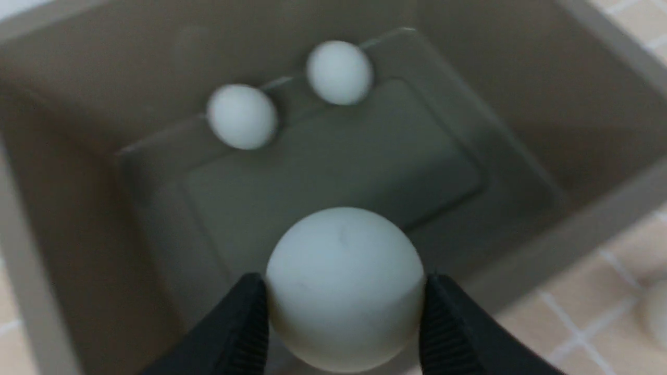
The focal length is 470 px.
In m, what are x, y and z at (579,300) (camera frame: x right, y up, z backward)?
(0.130, -0.057, -0.251)

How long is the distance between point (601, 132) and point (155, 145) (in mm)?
252

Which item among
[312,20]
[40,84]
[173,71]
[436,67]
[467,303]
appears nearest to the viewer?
[467,303]

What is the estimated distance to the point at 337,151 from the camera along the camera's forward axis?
0.29 m

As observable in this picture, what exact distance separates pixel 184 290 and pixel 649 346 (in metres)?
0.24

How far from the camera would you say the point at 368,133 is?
0.968 feet

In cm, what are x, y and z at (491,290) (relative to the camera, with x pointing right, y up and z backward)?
(5.5, -3.4, -16.5)

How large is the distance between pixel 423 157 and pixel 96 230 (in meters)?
0.18

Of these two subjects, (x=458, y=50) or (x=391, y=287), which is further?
(x=458, y=50)

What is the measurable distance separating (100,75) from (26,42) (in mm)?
37

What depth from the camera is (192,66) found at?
0.883ft

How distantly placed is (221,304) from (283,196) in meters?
0.18

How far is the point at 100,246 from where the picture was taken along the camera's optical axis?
225 mm

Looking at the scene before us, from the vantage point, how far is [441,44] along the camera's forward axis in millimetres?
315

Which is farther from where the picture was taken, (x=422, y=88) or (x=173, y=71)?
(x=422, y=88)

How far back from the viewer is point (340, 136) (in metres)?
0.29

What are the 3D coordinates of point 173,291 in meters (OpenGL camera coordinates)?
(-0.086, -0.052, -0.252)

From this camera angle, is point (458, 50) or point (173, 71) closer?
point (173, 71)

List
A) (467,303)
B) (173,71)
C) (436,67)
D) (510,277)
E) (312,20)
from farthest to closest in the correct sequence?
(436,67) → (312,20) → (173,71) → (510,277) → (467,303)

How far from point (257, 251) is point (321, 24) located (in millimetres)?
149

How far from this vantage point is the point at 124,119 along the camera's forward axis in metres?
0.27

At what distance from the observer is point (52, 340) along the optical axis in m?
0.16

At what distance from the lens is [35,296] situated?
168mm
